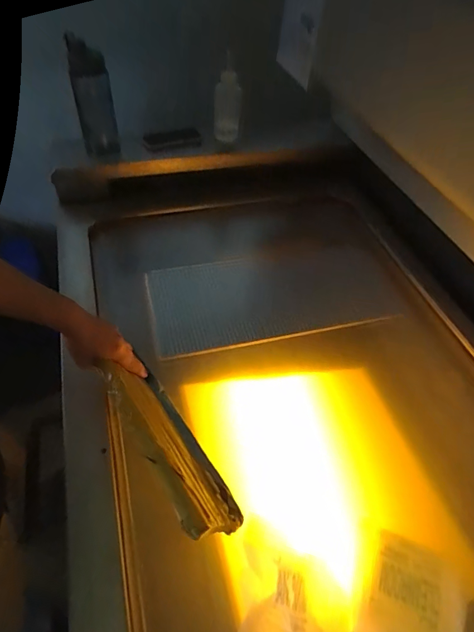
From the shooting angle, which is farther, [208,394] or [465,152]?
[208,394]

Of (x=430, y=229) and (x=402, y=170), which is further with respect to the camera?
(x=402, y=170)

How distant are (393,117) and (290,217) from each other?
16.69 inches

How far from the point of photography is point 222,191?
1.048 metres

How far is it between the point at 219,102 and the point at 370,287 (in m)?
0.679

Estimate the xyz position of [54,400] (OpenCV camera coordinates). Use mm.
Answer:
(-381, 176, 817)

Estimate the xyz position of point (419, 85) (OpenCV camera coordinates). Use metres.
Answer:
(0.252, -0.319, 0.541)

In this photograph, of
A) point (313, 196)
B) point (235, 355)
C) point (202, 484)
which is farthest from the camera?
point (313, 196)

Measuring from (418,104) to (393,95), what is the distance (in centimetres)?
4.5

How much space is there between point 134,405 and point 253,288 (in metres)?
0.590

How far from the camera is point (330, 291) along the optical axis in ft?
3.425

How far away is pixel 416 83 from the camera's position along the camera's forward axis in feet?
1.772

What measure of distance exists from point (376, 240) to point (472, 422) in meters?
0.490

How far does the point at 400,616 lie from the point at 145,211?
995mm

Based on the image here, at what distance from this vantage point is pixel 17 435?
657mm

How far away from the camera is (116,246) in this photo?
3.557 feet

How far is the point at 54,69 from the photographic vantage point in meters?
0.937

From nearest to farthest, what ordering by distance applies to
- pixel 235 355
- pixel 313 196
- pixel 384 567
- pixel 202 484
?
pixel 202 484, pixel 384 567, pixel 235 355, pixel 313 196

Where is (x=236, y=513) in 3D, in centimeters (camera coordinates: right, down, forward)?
(-0.1, 29.4, 58.1)

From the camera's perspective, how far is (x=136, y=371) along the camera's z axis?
0.689 metres

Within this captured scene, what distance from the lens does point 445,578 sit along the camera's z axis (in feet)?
2.198

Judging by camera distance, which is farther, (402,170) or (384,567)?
(402,170)

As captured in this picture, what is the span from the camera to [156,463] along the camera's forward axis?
548 mm
